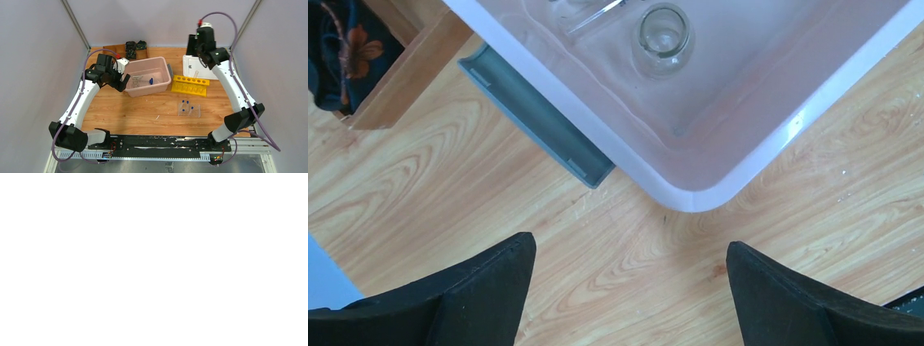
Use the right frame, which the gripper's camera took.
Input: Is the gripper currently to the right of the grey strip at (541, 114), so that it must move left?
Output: yes
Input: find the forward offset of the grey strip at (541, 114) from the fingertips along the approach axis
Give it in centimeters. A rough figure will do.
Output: 8 centimetres
